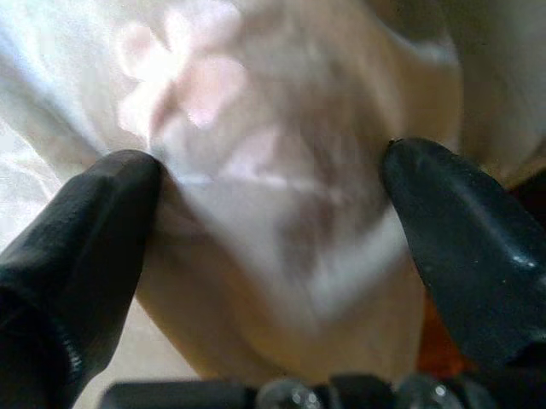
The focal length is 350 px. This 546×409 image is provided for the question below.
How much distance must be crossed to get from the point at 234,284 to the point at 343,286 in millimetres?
30

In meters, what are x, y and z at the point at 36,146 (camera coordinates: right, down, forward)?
(-0.064, -0.014, 0.094)

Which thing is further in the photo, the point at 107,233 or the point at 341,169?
the point at 341,169

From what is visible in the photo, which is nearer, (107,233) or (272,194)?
(107,233)

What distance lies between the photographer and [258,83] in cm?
8.5

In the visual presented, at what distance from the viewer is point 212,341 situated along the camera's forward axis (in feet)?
0.314

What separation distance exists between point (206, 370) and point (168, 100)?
0.075 meters

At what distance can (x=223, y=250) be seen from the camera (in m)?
0.090

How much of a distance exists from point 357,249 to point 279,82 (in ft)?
0.162

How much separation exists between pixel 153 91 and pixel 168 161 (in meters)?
0.017

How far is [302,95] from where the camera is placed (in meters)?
0.085

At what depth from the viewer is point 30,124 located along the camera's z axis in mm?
95

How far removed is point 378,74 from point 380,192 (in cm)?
3.2

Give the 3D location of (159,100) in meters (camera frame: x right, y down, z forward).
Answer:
(-0.027, -0.024, 0.084)

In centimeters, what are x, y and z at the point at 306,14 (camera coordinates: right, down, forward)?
(0.9, -4.6, 8.5)

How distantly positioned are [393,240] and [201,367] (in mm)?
66

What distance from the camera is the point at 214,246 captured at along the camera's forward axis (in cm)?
9.1

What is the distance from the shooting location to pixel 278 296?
0.092m

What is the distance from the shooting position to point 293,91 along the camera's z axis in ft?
0.279

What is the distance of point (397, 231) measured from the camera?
0.097 m

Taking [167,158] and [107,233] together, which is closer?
[107,233]
